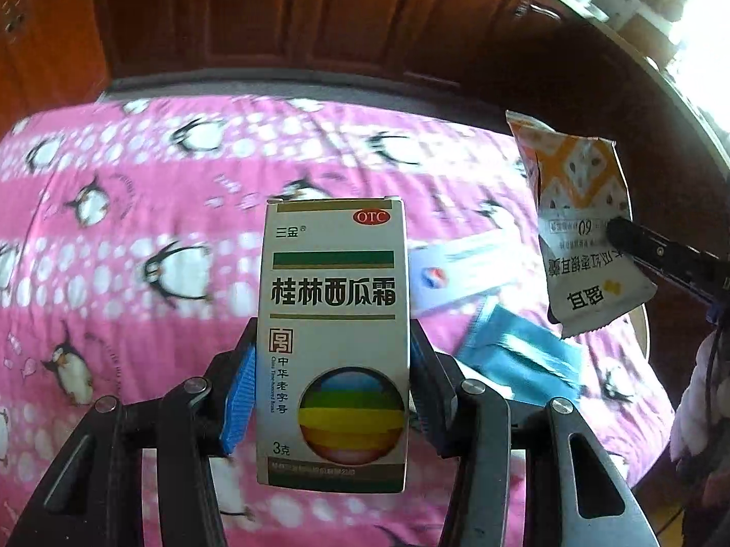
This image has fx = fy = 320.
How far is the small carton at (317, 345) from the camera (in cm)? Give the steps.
Physical size ~ 4.9 cm
Edges: (256, 345), (409, 345)
Size in pixels = 409 - 256 = 153 px
Distance = focal length * physical size / size in pixels = 320 * 4.9 / 153 = 10.2 cm
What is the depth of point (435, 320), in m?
0.222
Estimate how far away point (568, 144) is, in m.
0.130
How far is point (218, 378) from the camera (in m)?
0.080
